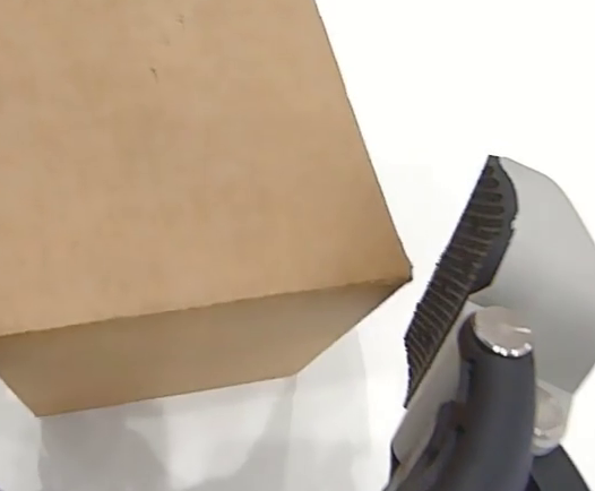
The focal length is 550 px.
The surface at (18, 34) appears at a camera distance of 10.6 cm.
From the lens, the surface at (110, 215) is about 9.7 cm away.
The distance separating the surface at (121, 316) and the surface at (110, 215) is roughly 1.9 cm.
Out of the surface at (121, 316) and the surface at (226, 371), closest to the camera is the surface at (121, 316).
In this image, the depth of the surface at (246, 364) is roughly 14.7 cm.
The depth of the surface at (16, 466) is 14.8 cm.
